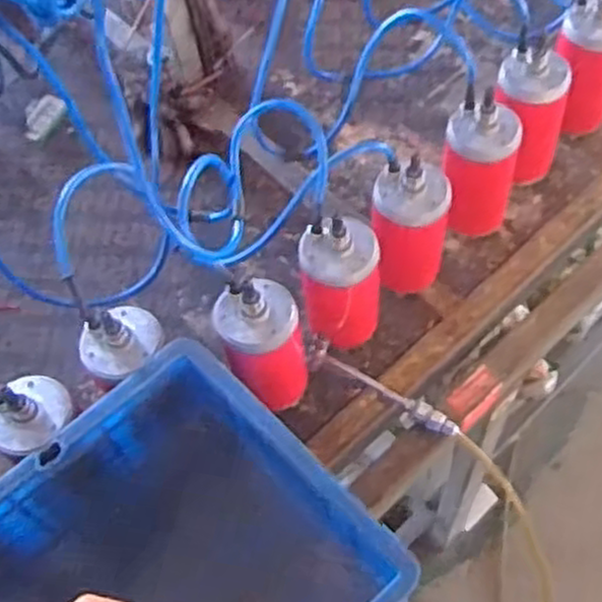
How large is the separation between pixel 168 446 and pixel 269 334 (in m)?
0.172

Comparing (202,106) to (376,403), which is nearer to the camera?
(376,403)

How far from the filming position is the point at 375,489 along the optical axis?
0.741 meters

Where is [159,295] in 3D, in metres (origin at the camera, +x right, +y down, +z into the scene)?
(-0.157, -0.002, 0.893)

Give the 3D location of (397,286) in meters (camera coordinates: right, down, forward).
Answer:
(0.105, -0.013, 0.834)

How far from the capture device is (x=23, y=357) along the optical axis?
2.779 feet

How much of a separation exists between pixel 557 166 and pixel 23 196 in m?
0.638

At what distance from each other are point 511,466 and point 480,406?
2.668ft

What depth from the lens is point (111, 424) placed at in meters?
0.665

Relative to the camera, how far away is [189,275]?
2.996 ft

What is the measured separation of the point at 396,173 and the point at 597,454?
1021 mm

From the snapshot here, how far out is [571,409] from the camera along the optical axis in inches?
63.70

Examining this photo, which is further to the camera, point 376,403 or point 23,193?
point 23,193

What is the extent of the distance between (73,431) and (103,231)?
340mm

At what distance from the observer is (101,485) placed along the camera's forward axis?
712 mm

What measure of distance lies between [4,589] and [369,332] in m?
0.423

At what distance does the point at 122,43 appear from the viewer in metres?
0.946

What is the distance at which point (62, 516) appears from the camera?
69.3cm

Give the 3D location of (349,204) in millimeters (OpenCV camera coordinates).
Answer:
(60, -112, 946)

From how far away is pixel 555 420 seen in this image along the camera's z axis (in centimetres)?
160.1
